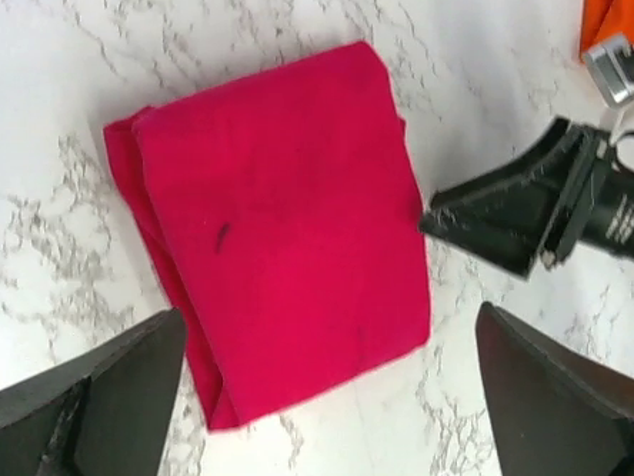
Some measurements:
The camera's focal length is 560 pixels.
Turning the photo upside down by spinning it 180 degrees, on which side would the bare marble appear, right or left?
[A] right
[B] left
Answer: [A]
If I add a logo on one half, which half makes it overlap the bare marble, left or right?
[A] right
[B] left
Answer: [B]
